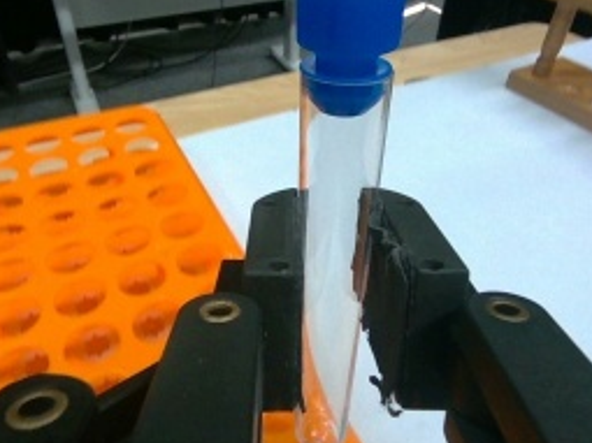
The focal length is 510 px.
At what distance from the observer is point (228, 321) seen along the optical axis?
0.230 ft

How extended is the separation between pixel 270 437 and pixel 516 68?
1.283 ft

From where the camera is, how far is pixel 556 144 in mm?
363

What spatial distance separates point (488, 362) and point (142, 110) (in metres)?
0.258

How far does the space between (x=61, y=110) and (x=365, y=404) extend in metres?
1.668

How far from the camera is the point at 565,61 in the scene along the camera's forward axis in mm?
436

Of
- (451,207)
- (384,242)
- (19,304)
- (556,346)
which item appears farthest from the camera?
(451,207)

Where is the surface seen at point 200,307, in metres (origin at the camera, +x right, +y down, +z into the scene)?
(-0.014, 0.012, 0.073)

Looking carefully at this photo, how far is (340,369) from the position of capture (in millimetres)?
92

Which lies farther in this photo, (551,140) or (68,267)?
(551,140)

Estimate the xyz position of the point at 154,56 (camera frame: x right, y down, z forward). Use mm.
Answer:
(-544, -633, 1917)

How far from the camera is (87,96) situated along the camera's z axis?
1581 mm

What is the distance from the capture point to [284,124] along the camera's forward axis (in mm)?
369

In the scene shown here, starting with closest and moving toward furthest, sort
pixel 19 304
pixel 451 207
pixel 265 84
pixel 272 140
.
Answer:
pixel 19 304
pixel 451 207
pixel 272 140
pixel 265 84

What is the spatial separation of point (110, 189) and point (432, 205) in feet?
0.602

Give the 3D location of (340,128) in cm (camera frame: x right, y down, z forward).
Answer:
(0.6, -1.2, 6.5)

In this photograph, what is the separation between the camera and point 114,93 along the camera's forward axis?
1.690m

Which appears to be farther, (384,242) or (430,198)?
(430,198)

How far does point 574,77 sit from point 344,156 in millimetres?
424

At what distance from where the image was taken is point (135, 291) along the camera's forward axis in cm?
18.6

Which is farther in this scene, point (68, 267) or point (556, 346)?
point (68, 267)

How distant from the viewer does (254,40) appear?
2.083 meters

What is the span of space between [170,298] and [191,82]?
1.715 m
